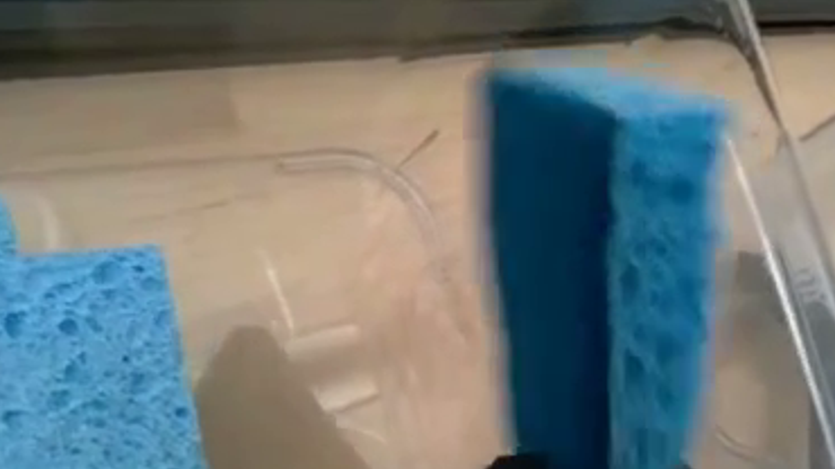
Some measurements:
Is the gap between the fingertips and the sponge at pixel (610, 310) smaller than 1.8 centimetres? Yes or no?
No.
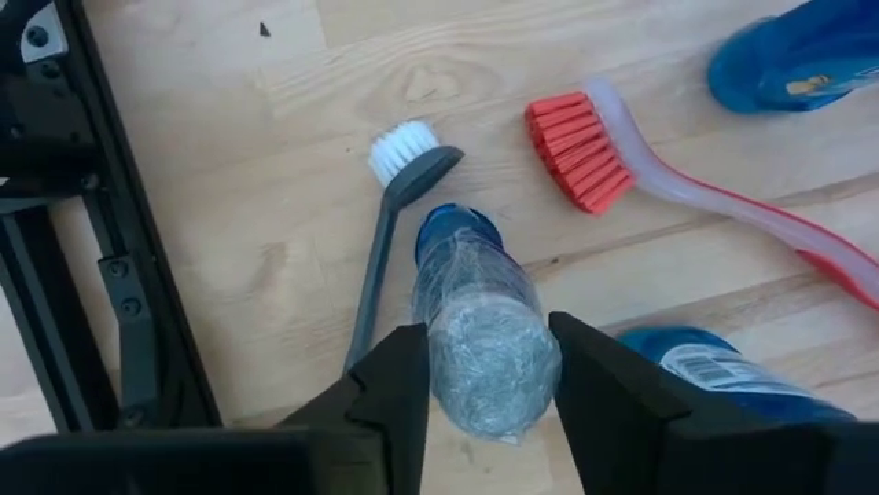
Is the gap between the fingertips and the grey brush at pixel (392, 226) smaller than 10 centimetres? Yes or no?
No.
